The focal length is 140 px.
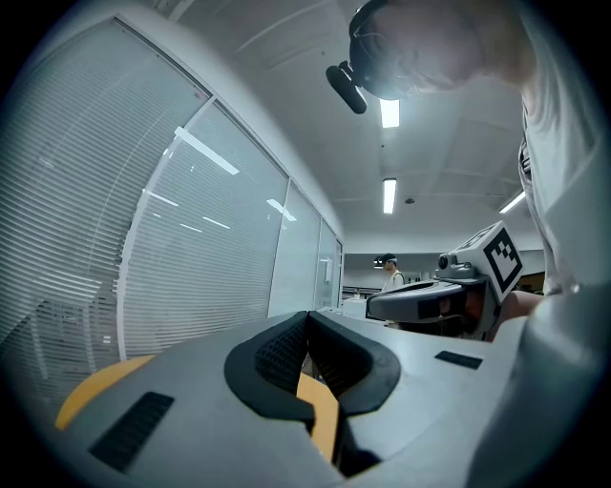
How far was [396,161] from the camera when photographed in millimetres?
2170

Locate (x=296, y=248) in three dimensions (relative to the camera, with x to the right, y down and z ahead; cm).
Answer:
(-10.6, 7.2, 179.6)

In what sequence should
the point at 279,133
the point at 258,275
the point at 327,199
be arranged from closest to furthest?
the point at 258,275, the point at 279,133, the point at 327,199

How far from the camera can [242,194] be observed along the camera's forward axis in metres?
1.061

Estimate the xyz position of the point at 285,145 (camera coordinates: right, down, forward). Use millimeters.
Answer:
(-229, -1185, 1547)

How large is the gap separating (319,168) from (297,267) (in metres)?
1.883

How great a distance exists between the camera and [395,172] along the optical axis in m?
2.410

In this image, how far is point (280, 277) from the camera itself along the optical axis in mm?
1483

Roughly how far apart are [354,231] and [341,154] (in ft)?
8.237

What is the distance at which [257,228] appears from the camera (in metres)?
1.208

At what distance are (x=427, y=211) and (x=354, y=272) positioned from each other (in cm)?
281.8

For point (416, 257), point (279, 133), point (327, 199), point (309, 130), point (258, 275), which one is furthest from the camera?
point (416, 257)

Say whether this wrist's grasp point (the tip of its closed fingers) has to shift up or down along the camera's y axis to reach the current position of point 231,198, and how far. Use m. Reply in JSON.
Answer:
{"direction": "up", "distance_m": 0.377}

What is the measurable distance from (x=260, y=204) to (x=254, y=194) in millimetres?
101

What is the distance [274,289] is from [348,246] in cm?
339.0

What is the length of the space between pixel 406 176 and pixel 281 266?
2.949 metres

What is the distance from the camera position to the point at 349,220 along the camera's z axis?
13.846 ft

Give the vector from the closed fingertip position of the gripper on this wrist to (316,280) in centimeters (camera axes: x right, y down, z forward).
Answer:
(18.6, 58.7, 224.7)

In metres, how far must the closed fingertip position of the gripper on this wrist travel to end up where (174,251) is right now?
0.892

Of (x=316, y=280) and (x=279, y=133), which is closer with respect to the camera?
(x=279, y=133)

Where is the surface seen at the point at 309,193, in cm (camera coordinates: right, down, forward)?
(7.5, -76.0, 213.0)

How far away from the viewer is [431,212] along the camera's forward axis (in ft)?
10.388

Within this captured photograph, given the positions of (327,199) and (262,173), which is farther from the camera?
(327,199)

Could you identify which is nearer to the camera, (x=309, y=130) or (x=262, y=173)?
(x=262, y=173)

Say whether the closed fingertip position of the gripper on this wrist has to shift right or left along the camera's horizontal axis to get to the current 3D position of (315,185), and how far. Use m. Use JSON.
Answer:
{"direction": "right", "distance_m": 0.173}

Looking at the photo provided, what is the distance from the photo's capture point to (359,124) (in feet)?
5.638

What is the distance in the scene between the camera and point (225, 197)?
925mm
